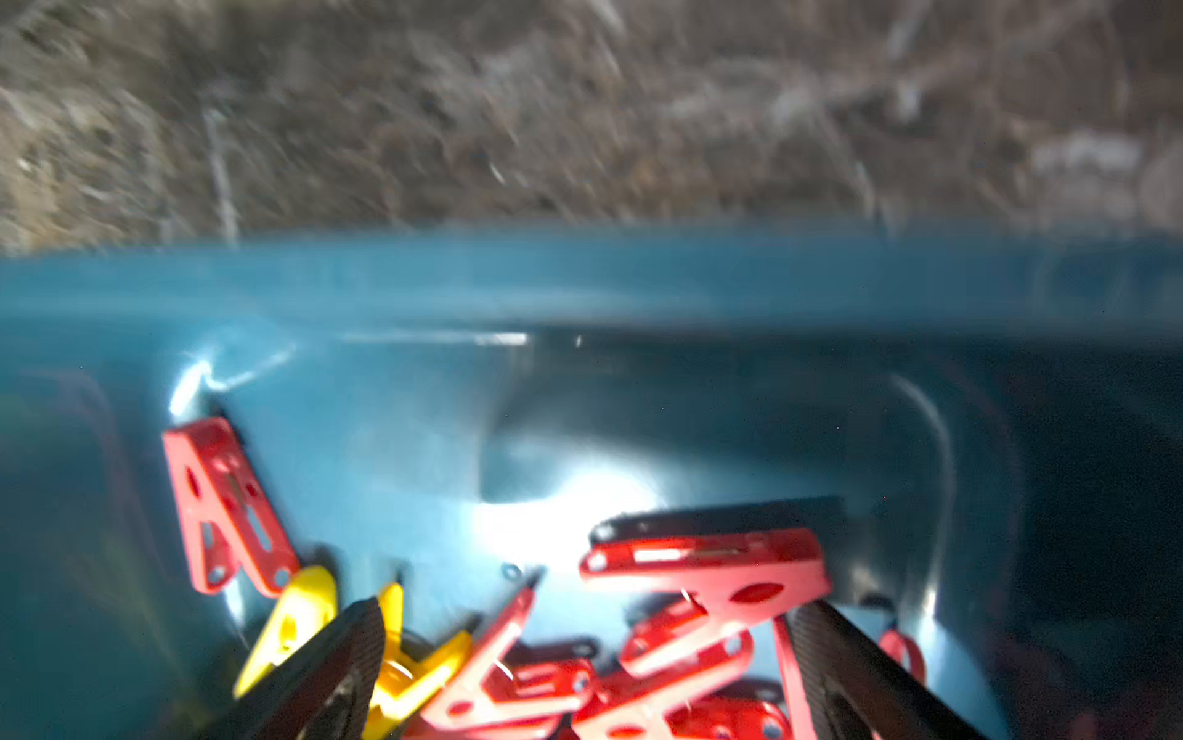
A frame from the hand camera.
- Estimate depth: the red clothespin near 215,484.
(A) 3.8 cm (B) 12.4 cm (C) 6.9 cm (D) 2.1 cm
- B
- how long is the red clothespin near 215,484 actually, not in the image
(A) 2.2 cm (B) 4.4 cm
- B
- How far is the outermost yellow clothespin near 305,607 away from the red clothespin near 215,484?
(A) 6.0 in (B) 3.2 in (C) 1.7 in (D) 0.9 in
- C
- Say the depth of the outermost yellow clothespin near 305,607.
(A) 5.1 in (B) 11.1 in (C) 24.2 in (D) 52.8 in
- A
